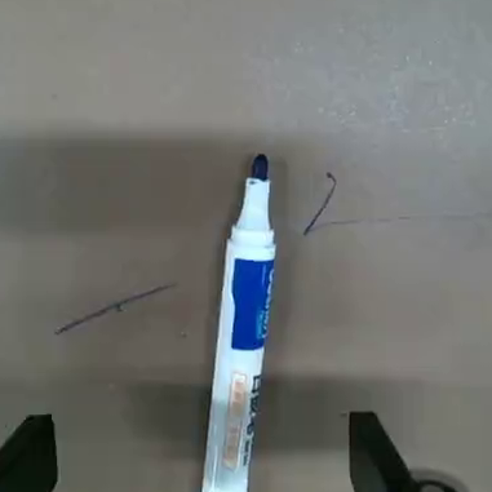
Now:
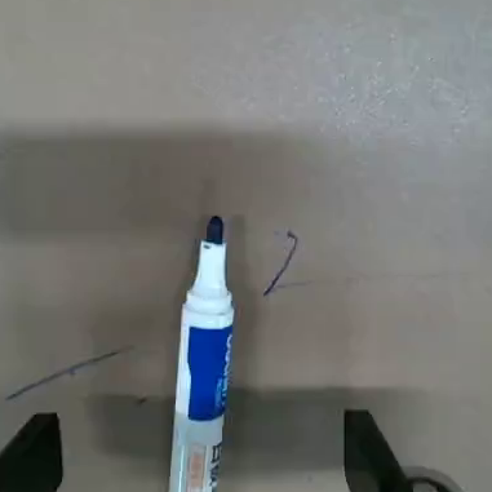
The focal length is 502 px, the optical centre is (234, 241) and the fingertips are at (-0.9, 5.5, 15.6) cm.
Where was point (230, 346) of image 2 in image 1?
[272, 280]
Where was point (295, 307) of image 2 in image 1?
[332, 246]
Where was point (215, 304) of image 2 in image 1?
[259, 237]
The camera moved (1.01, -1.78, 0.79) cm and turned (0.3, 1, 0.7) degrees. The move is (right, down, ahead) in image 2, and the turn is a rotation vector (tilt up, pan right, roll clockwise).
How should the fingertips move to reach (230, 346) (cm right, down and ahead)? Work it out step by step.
In image 1: (272, 280)
Lens distortion: small
Corrected for the turn = (272, 280) rotated by (-0.3, -1, -0.7) degrees = (264, 282)
Shift in y = 282 − 346 = -64 px
Pixels from centre = 282 − 241 = 41 px
Depth = (focal length × move down − pixels from centre × move ahead) / shift = (502 × (-1.78) − 41 × 0.79) / (-64) = (-893.56 − 32.39) / (-64) = -925.95 / (-64) = 14.5 cm
Right of the camera = (x − centre x) × depth / focal length = (230 − 234) × 14.5 / 502 = -0.1 cm
Down from the camera = (y − centre y) × depth / focal length = (346 − 241) × 14.5 / 502 = 3.0 cm
Offset = (right, down, depth) − fingertips = (-0.1, 3.0, 14.5) − (-0.9, 5.5, 15.6) = (0.8, -2.5, -1.1) cm
Between the fingers? no
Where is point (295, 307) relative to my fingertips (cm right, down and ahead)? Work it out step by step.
In image 1: (332, 246)
Lens distortion: small
Corrected for the turn = (332, 246) rotated by (-0.3, -1, -0.7) degrees = (323, 247)
Shift in y = 247 − 307 = -60 px
Pixels from centre = 247 − 241 = 6 px
Depth = (focal length × move down − pixels from centre × move ahead) / shift = (502 × (-1.78) − 6 × 0.79) / (-60) = (-893.56 − 4.74) / (-60) = -898.3 / (-60) = 15.0 cm
Right of the camera = (x − centre x) × depth / focal length = (295 − 234) × 15.0 / 502 = 1.8 cm
Down from the camera = (y − centre y) × depth / focal length = (307 − 241) × 15.0 / 502 = 2.0 cm
Offset = (right, down, depth) − fingertips = (1.8, 2.0, 15.0) − (-0.9, 5.5, 15.6) = (2.7, -3.5, -0.6) cm
Between the fingers? no
